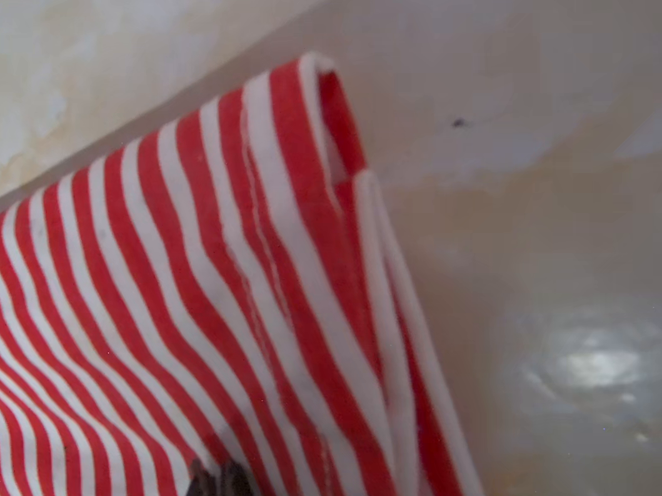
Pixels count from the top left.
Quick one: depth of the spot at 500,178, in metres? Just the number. 0.08
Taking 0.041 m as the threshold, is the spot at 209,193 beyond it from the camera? Yes.
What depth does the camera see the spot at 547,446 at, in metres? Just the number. 0.08
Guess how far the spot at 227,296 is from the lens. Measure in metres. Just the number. 0.08
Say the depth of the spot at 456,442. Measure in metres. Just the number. 0.08
